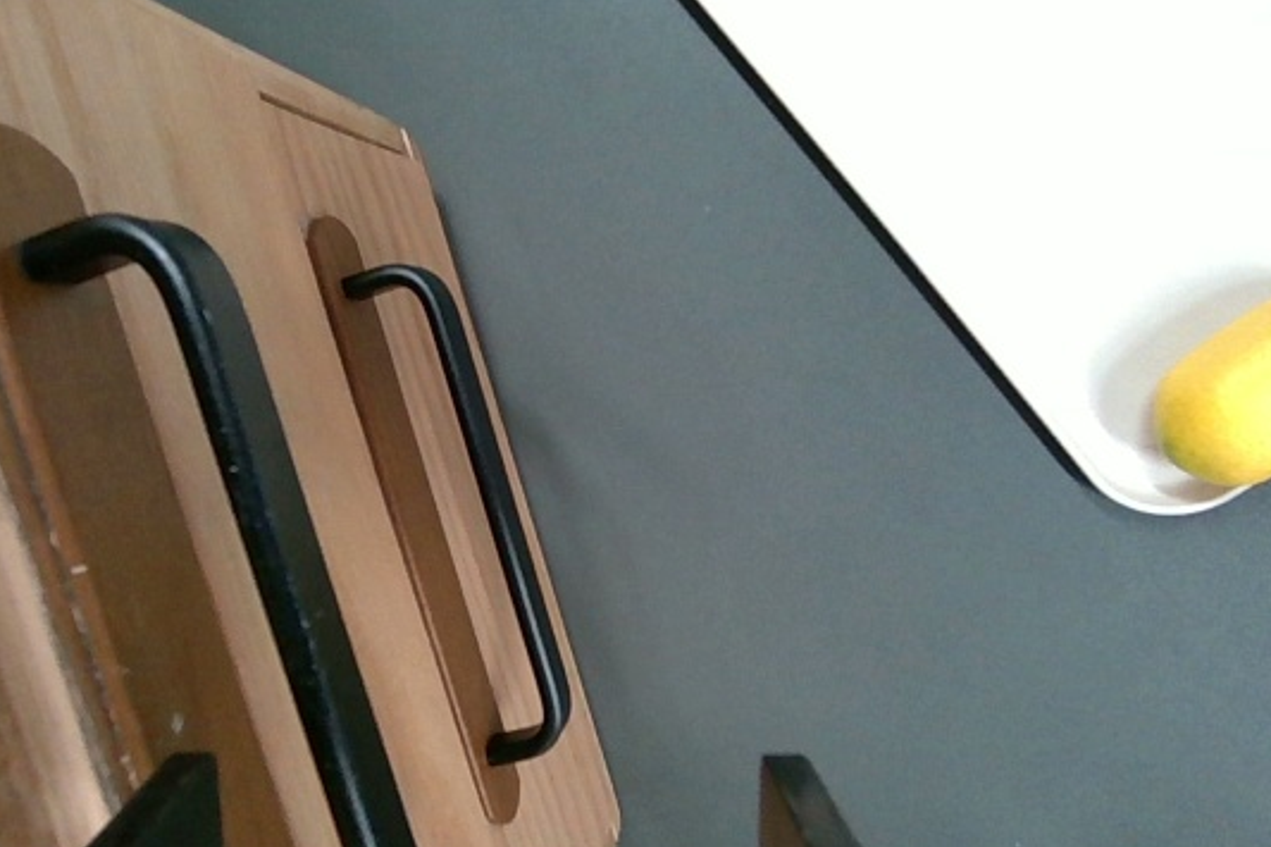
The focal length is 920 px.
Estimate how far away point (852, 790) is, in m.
0.414
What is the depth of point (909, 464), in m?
0.385
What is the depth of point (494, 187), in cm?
41.3
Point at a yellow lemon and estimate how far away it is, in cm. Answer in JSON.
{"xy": [1224, 402], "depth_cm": 31.2}
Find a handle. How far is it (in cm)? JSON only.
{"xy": [523, 743], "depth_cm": 30.4}
